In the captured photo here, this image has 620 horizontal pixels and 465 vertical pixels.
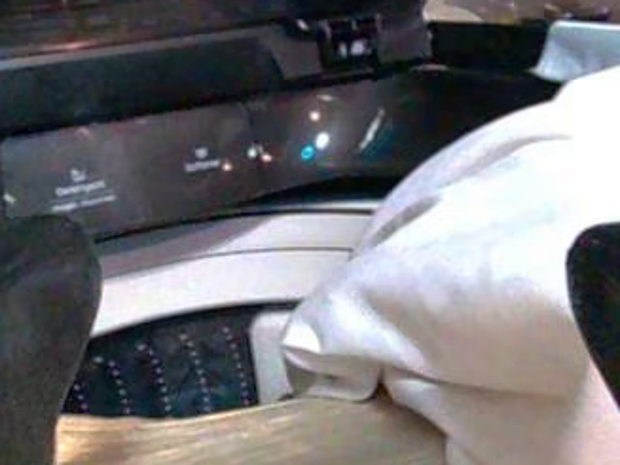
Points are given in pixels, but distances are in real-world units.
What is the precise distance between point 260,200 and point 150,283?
0.343ft

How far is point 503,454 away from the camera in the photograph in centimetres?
14.9

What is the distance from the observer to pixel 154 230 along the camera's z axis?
0.577 metres

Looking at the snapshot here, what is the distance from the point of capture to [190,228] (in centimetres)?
58.3

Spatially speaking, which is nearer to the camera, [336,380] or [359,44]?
[336,380]

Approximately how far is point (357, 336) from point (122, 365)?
19.27 inches

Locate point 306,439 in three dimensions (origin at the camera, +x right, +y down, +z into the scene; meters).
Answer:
(-0.001, 0.047, 0.179)

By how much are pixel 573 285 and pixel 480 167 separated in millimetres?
94

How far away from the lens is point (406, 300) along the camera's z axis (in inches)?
6.43

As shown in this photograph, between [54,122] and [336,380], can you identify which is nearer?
[336,380]

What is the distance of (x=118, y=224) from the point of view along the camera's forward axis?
0.502m

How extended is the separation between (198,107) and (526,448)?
40.2 centimetres

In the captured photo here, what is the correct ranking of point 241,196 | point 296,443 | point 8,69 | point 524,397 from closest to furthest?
point 524,397 < point 296,443 < point 8,69 < point 241,196

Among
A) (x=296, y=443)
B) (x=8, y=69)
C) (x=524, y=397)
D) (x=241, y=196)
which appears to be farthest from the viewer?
(x=241, y=196)

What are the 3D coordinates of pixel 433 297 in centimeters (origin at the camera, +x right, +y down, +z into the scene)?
(2.4, 1.3, 15.5)

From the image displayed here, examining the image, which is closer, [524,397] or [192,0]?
[524,397]

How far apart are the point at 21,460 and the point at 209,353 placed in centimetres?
58.4

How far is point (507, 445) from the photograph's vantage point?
0.486 feet

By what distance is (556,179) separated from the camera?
6.73 inches

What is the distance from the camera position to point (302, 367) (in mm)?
203

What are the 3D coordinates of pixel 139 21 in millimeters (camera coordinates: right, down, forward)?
(-110, -135, 482)

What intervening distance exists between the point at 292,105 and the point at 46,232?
45.0cm

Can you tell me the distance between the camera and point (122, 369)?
633 millimetres
